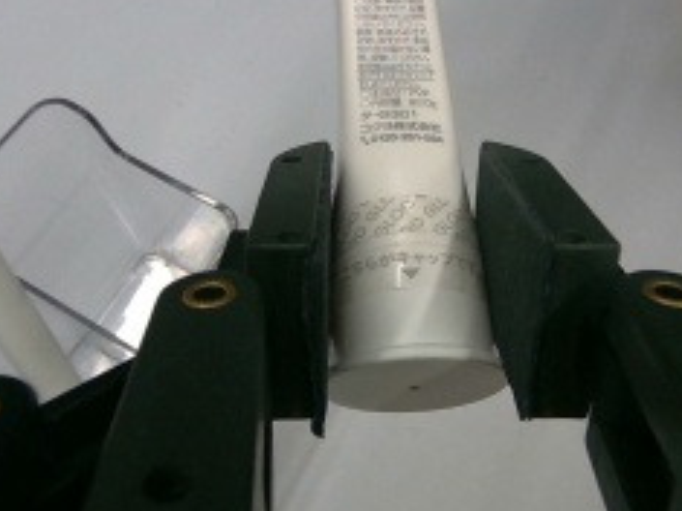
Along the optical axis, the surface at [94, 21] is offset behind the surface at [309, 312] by 23.3 cm.
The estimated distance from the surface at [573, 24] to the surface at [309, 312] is 28.3 cm.
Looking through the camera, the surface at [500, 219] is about 8.2 cm away.
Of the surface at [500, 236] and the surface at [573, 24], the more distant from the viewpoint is the surface at [573, 24].
